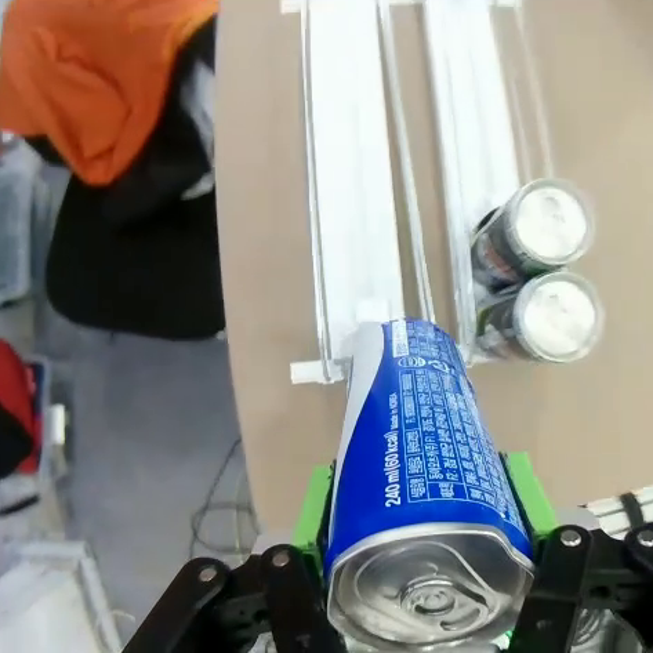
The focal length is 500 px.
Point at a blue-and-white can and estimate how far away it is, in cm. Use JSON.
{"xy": [430, 548], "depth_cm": 9.6}
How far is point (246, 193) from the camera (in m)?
0.43
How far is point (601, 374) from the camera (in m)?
0.45
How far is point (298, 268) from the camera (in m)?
0.43
